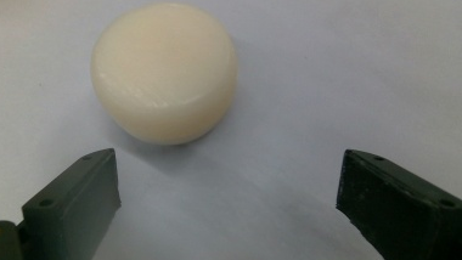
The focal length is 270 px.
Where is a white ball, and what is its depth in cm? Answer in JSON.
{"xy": [163, 58], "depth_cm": 11.3}
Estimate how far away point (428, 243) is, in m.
0.061
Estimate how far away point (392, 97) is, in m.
0.144
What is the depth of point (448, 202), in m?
0.061
